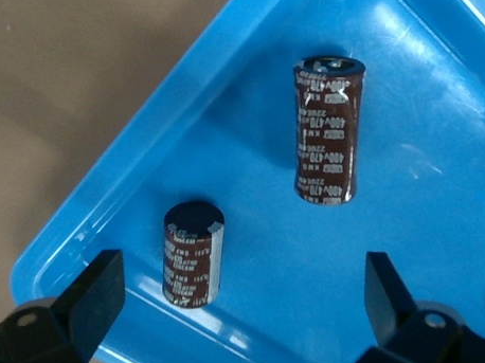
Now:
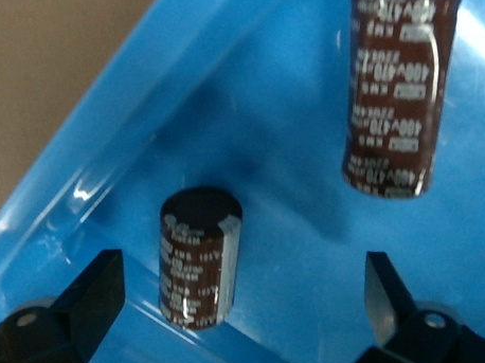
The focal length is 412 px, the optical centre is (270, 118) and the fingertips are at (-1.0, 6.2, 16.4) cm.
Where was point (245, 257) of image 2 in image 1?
[227, 253]
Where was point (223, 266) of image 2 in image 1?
[212, 259]
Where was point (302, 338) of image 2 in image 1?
[274, 314]
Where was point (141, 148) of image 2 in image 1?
[146, 175]
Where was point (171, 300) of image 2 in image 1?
[173, 286]
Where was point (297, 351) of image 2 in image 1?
[270, 326]
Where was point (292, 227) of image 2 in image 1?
[261, 228]
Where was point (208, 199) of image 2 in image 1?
[198, 210]
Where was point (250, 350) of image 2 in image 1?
[235, 327]
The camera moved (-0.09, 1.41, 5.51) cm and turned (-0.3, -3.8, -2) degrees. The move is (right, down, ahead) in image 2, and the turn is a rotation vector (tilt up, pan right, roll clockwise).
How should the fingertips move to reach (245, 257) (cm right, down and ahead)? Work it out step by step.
Match in image 1: (227, 253)
Lens distortion: small
Without the rotation = (227, 253) rotated by (0.3, 3.8, 2) degrees = (250, 249)
Parallax in y = 249 - 257 = -8 px, too small to triangulate
Depth by eye ≈ 17.5 cm
Right of the camera = (x - centre x) × depth / focal length = (245 - 270) × 17.5 / 412 = -1.1 cm
Down from the camera = (y - centre y) × depth / focal length = (257 - 118) × 17.5 / 412 = 5.9 cm
From the fingertips = (right, down, depth) - fingertips = (-1.1, 5.9, 17.5) - (-1.0, 6.2, 16.4) = (-0.1, -0.3, 1.1) cm
Between the fingers? maybe
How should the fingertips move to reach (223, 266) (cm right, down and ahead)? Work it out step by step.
Match in image 1: (212, 259)
Lens distortion: small, but the point shifts too little to triangulate reliably
Depth by eye ≈ 14.4 cm
Right of the camera = (x - centre x) × depth / focal length = (223 - 270) × 14.4 / 412 = -1.6 cm
Down from the camera = (y - centre y) × depth / focal length = (266 - 118) × 14.4 / 412 = 5.2 cm
From the fingertips = (right, down, depth) - fingertips = (-1.6, 5.2, 14.4) - (-1.0, 6.2, 16.4) = (-0.6, -1.0, -2.0) cm
Between the fingers? maybe
